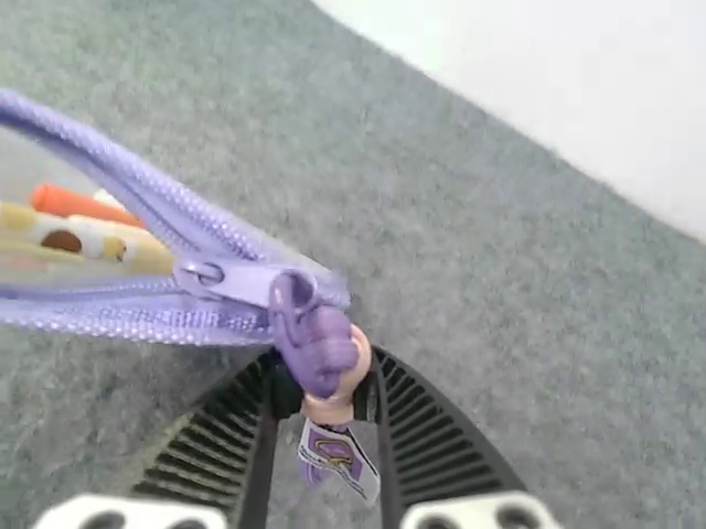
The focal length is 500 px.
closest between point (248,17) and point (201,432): Point (201,432).
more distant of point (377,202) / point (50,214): Point (377,202).
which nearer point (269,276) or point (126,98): Point (269,276).
